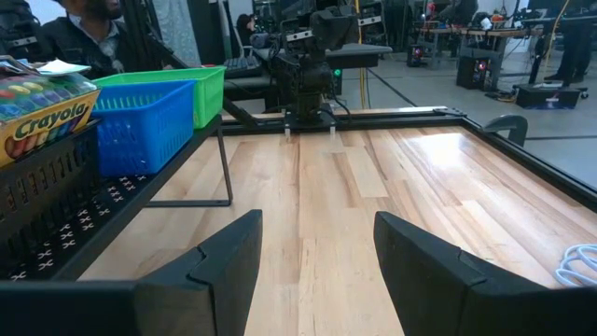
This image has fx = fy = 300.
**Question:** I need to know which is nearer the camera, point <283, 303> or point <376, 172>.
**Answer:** Point <283, 303>.

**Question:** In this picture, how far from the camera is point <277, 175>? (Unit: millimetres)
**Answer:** Around 536 mm.

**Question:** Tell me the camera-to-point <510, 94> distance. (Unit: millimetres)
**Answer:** Around 4037 mm.

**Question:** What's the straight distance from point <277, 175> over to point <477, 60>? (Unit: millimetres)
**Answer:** Around 5180 mm.

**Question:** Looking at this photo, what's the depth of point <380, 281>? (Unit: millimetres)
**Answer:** Around 309 mm.

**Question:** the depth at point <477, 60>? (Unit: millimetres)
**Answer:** Around 4567 mm.

